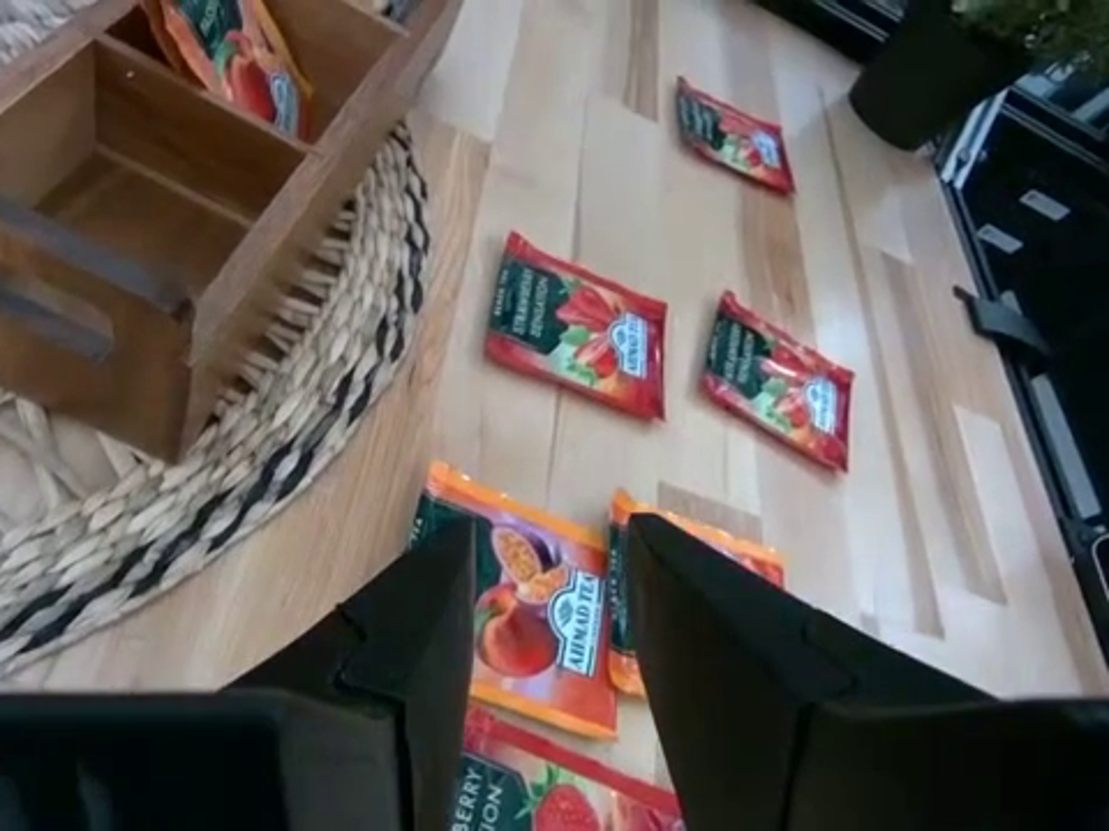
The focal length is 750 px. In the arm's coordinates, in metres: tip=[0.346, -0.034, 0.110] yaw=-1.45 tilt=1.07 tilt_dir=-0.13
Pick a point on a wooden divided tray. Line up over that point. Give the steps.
Wooden divided tray: pixel (58, 165)
Going straight down, the gripper lands at: (355, 739)
Offset right in the picture ≈ -0.111 m
Offset up in the picture ≈ 0.135 m
Picture right, in the arm's axes = (cos(yaw), sin(yaw)) = (cos(-1.45), sin(-1.45)) = (0.121, -0.993)
Picture up, in the arm's axes = (-sin(yaw), cos(yaw)) = (0.993, 0.121)
Move = offset right · picture right + offset up · picture up = -0.111 · (0.121, -0.993) + 0.135 · (0.993, 0.121) = (0.121, 0.127) m
New position = tip + move = (0.346, -0.034) + (0.121, 0.127) = (0.467, 0.093) m
Length of the move = √(0.121² + 0.127²) = 0.175 m
Lined up before the move (within 0.02 m)? 0.175 ≥ 0.02, so no
